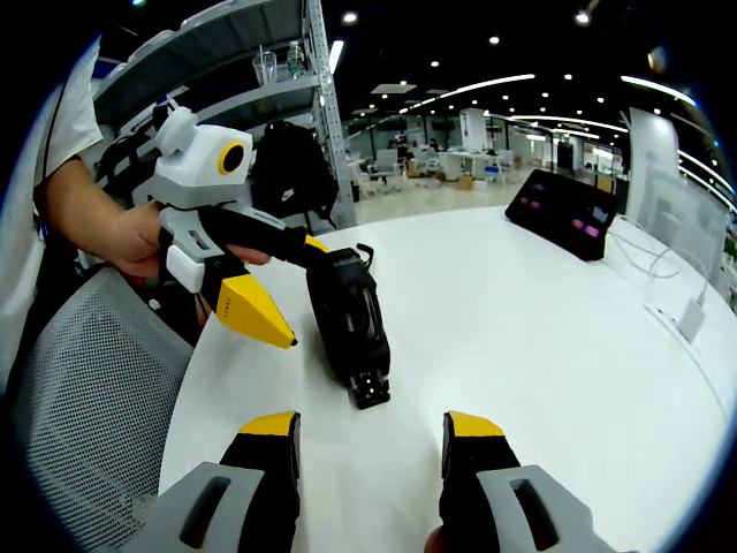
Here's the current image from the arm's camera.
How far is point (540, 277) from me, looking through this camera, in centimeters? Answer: Approximately 27.3 centimeters
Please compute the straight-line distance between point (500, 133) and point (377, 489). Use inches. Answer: Approximately 243.6 inches
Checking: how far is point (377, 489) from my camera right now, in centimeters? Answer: Approximately 11.5 centimeters
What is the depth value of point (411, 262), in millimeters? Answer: Approximately 356 millimeters
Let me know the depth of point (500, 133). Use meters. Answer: Approximately 4.115 meters
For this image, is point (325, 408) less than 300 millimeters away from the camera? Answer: Yes
